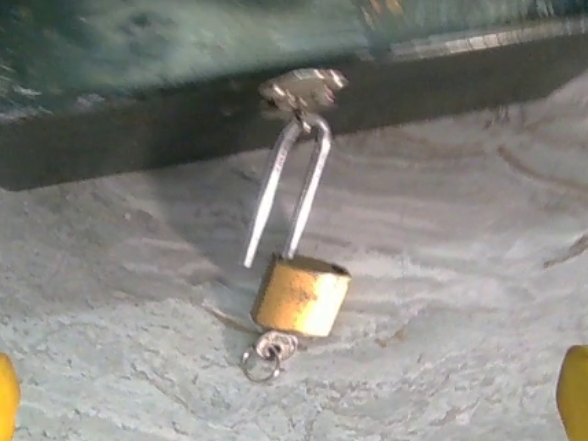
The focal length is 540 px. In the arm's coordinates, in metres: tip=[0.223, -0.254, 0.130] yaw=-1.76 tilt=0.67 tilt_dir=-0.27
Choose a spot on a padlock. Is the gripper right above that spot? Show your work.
Padlock: at (300, 293)
Going straight down, the gripper lands at: (266, 338)
Gap right in the picture ≈ 0.011 m
Gap up in the picture ≈ 0.016 m
Picture right, in the arm's axes = (cos(yaw), sin(yaw)) = (cos(-1.76), sin(-1.76)) = (-0.188, -0.982)
Picture up, in the arm's axes = (-sin(yaw), cos(yaw)) = (0.982, -0.188)
Move = gap right × picture right + gap up × picture up = 0.011 × (-0.188, -0.982) + 0.016 × (0.982, -0.188) = (0.014, -0.014) m
New position = tip + move = (0.223, -0.254) + (0.014, -0.014) = (0.237, -0.268) m
Length of the move = √(0.014² + (-0.014)²) = 0.01980 m
Lined up (within 0.02 m)? 0.01980 < 0.02, so yes
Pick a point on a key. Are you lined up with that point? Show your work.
Key: at (265, 352)
Going straight down, the gripper lands at: (266, 338)
Gap right in the picture ≈ 0.000 m
Gap up in the picture ≈ -0.005 m
Picture right, in the arm's axes = (cos(yaw), sin(yaw)) = (cos(-1.76), sin(-1.76)) = (-0.188, -0.982)
Picture up, in the arm's axes = (-sin(yaw), cos(yaw)) = (0.982, -0.188)
Move = gap right × picture right + gap up × picture up = 0.000 × (-0.188, -0.982) + (-0.005) × (0.982, -0.188) = (-0.005, 0.001) m
New position = tip + move = (0.223, -0.254) + (-0.005, 0.001) = (0.218, -0.253) m
Length of the move = √((-0.005)² + 0.001²) = 0.005 m
Lined up (within 0.02 m)? 0.005 < 0.02, so yes
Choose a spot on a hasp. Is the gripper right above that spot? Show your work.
Hasp: at (302, 89)
Going straight down, the gripper lands at: (266, 338)
Gap right in the picture ≈ 0.008 m
Gap up in the picture ≈ 0.069 m
Picture right, in the arm's axes = (cos(yaw), sin(yaw)) = (cos(-1.76), sin(-1.76)) = (-0.188, -0.982)
Picture up, in the arm's axes = (-sin(yaw), cos(yaw)) = (0.982, -0.188)
Move = gap right × picture right + gap up × picture up = 0.008 × (-0.188, -0.982) + 0.069 × (0.982, -0.188) = (0.066, -0.021) m
New position = tip + move = (0.223, -0.254) + (0.066, -0.021) = (0.289, -0.275) m
Length of the move = √(0.066² + (-0.021)²) = 0.069 m
Lined up (within 0.02 m)? 0.069 ≥ 0.02, so no
